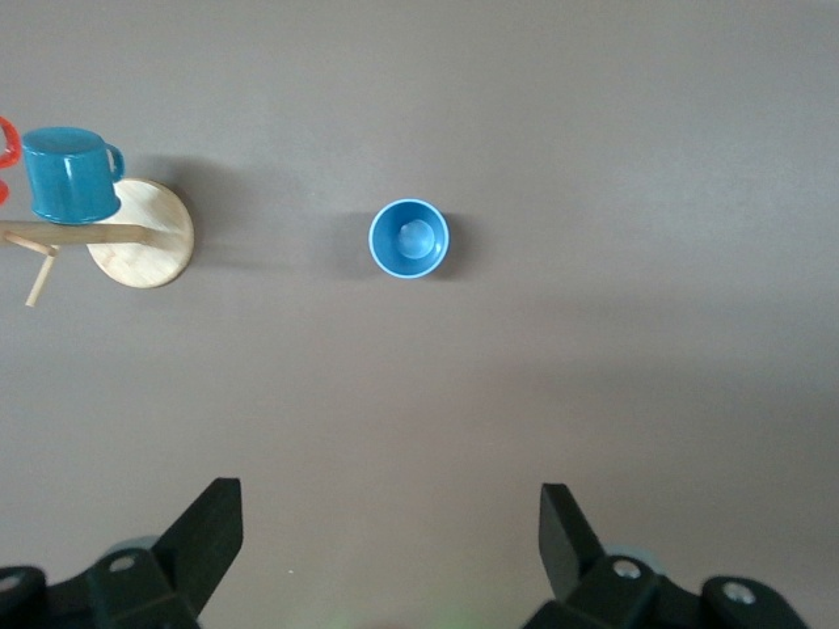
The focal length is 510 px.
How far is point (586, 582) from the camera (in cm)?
10.8
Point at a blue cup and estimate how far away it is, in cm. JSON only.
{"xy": [71, 173], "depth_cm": 45.9}
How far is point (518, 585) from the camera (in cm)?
67.9
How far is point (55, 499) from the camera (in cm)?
68.2
